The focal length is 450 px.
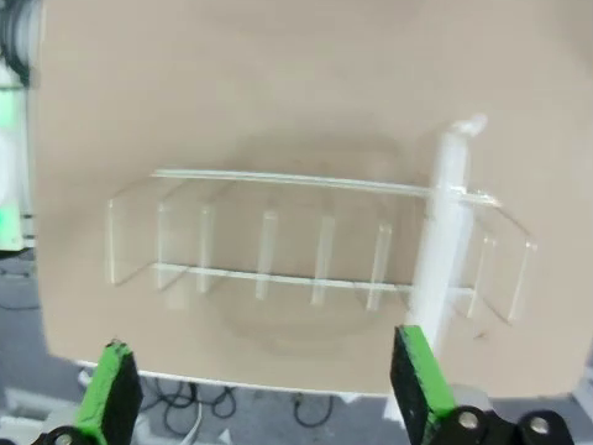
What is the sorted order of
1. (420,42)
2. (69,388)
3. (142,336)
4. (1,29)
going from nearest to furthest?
(420,42) < (142,336) < (1,29) < (69,388)

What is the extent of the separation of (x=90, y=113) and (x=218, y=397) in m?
1.294

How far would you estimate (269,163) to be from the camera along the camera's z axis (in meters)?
0.380

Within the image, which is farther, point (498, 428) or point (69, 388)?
point (69, 388)

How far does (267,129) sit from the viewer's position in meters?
0.374

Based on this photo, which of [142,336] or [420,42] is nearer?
[420,42]

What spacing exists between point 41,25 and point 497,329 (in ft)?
1.766

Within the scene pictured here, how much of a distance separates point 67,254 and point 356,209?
28.4 centimetres

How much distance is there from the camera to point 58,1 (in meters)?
0.356

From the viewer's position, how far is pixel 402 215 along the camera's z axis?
38.2 centimetres

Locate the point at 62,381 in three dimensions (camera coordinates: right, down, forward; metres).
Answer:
(-0.921, 0.618, 1.520)

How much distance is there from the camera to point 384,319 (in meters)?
0.403

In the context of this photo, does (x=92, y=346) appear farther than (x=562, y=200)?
Yes

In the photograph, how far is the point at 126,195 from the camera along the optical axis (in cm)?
39.1

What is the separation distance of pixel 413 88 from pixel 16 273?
5.205ft

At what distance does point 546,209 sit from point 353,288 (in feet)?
0.649

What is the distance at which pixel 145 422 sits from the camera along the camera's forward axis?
150.2cm

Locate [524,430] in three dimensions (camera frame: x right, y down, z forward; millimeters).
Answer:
(53, 46, 85)

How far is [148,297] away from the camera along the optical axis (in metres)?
0.411

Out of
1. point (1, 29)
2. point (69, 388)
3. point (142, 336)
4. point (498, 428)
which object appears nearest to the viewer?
point (498, 428)

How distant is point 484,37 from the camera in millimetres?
346

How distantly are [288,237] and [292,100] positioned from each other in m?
0.118

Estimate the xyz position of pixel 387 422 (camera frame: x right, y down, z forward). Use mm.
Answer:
(328, 701, 1457)
